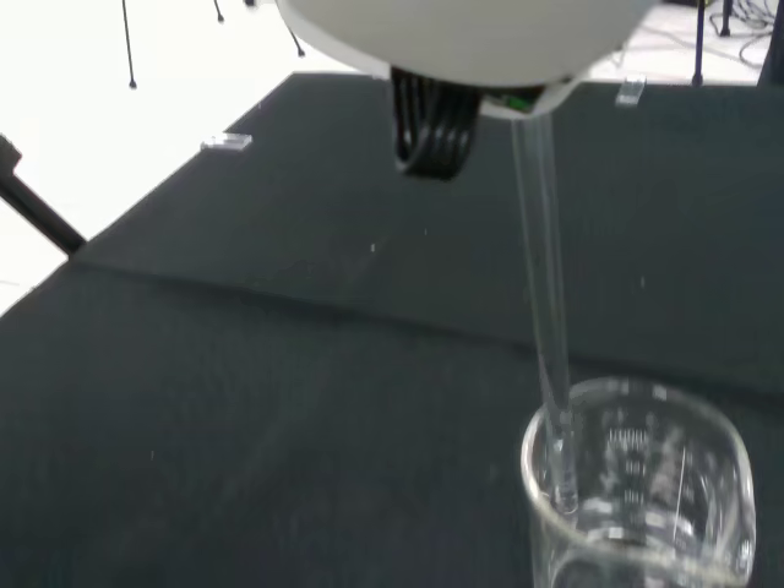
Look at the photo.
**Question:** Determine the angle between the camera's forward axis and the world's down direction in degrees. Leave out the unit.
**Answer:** 52

